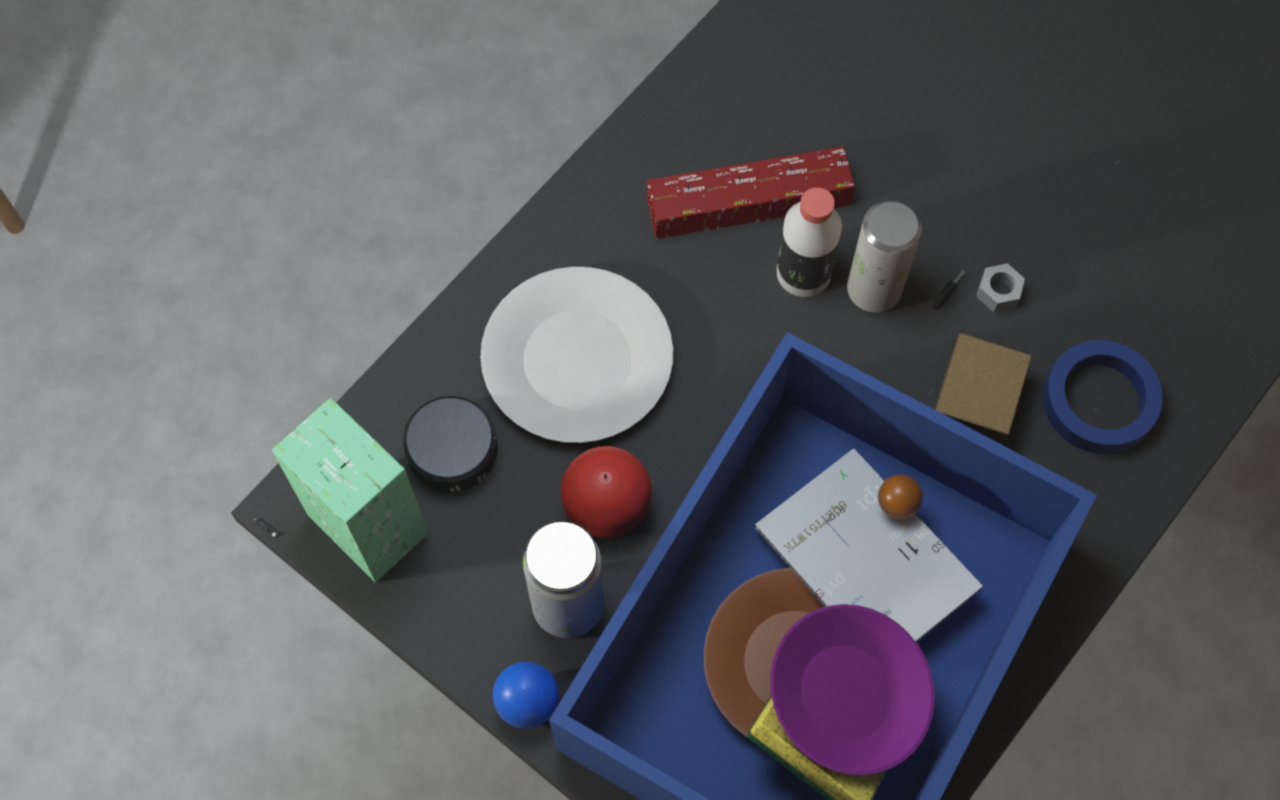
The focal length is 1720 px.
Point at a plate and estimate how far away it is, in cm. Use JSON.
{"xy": [576, 354], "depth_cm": 163.7}
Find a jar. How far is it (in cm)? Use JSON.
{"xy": [564, 579], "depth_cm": 140.2}
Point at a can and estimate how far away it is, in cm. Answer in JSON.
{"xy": [883, 255], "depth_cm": 154.6}
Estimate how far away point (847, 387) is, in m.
1.521
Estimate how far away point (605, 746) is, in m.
1.378
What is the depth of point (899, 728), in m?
1.443
